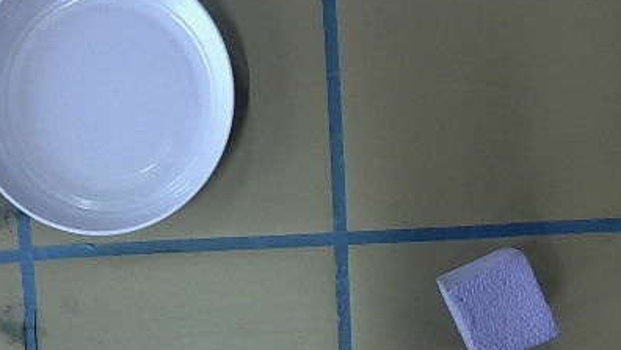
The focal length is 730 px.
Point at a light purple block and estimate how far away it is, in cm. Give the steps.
Pixel: (496, 303)
Endpoints: (456, 325), (539, 287)
Apparent size = sqrt((539 - 456)**2 + (325 - 287)**2) = 91 px
Actual size ~ 5.9 cm
Depth = focal length * actual size / apparent size = 730 * 5.9 / 91 = 47.3 cm
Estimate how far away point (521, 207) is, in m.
0.531
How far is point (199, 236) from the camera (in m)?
0.545
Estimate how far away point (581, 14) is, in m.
0.522
